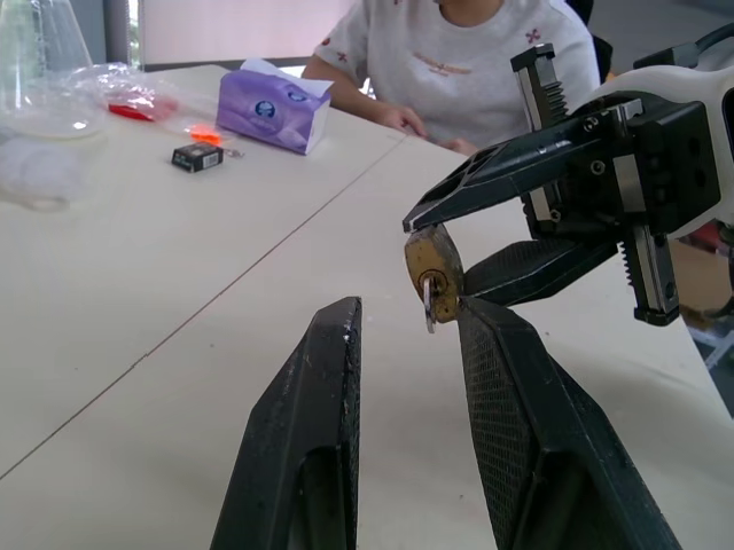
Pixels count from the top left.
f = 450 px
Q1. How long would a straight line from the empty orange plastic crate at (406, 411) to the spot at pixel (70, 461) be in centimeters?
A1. I can't see the empty orange plastic crate here.

